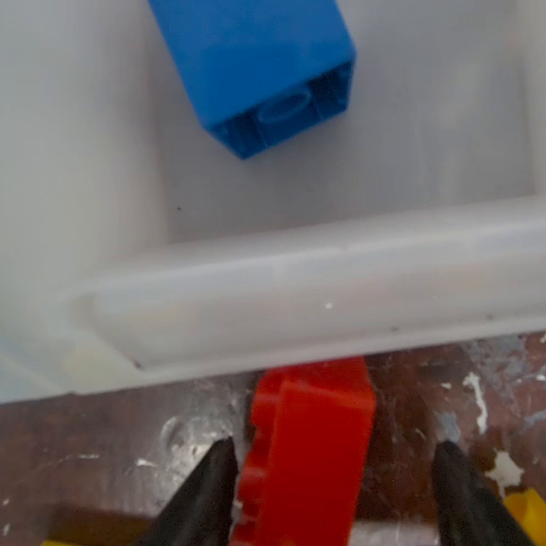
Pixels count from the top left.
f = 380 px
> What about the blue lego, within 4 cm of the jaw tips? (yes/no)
no
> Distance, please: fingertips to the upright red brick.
I'd put it at 2.7 cm.
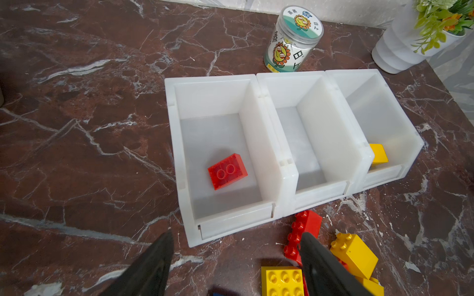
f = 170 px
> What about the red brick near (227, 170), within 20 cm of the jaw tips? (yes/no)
yes
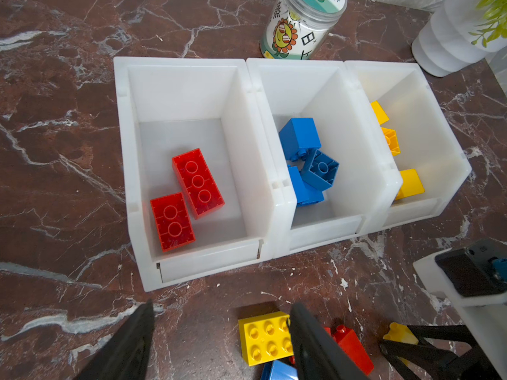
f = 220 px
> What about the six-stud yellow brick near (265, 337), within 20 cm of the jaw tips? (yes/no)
yes
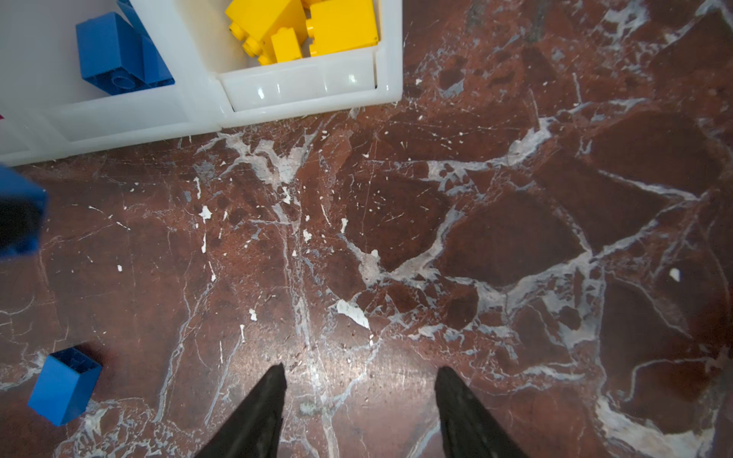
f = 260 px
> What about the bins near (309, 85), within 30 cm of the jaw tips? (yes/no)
yes
